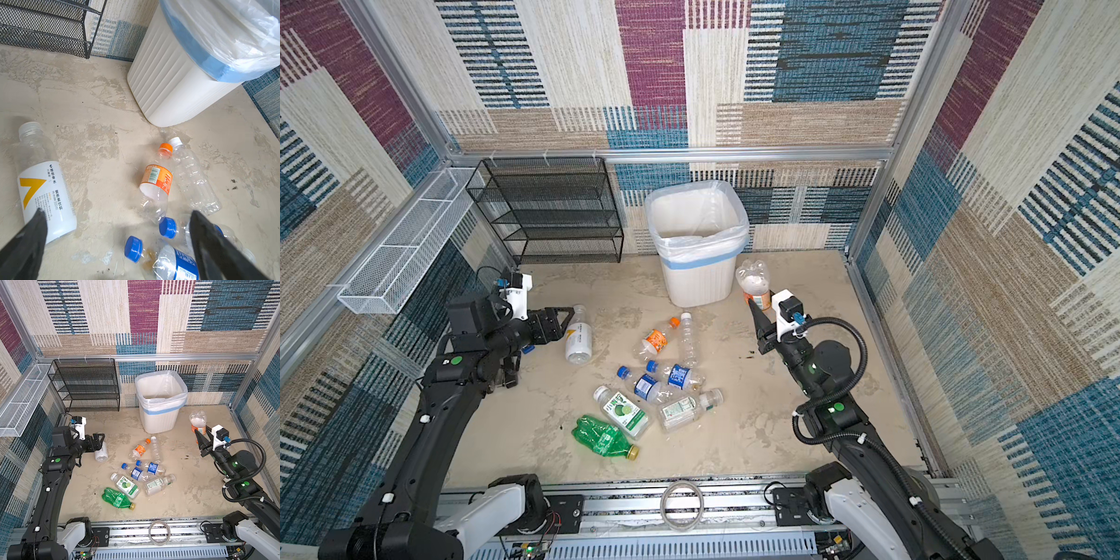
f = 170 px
Operator: How far does the white-labelled bottle seen at (45, 194) sit from the gripper fingertips in cm?
Robot: 19
